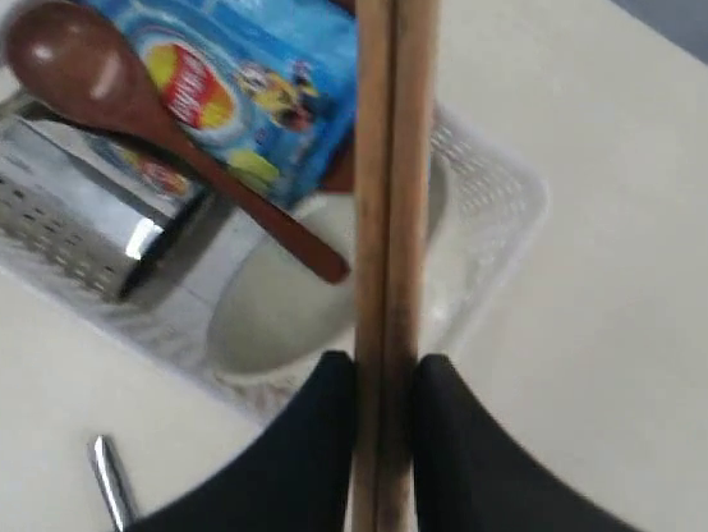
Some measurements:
* **more remote of the steel cup @ (64, 203) and the pale bowl @ (281, 311):** the pale bowl
* **direct distance the reddish-brown spoon @ (153, 101)–the pale bowl @ (281, 311):** 0.119 metres
* **which nearer the reddish-brown spoon @ (153, 101) or the white lattice basket @ (504, 183):** the reddish-brown spoon
* **pixel (166, 319) z distance from camera:** 0.307 metres
* **depth to the blue snack packet @ (235, 74):** 0.231 metres
